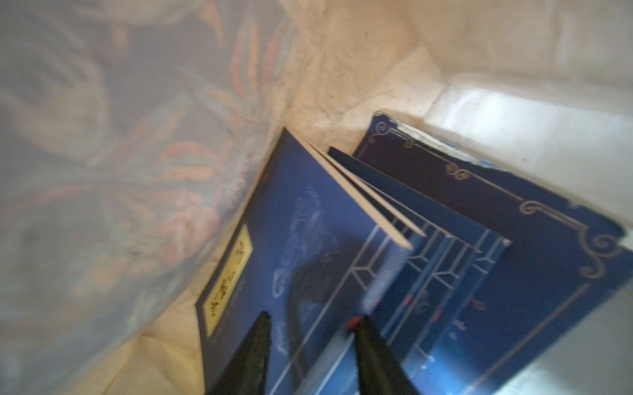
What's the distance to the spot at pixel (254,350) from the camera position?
2.8in
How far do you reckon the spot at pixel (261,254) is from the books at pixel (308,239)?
1.9in
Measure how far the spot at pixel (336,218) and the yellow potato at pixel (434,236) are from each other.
Yellow potato not found
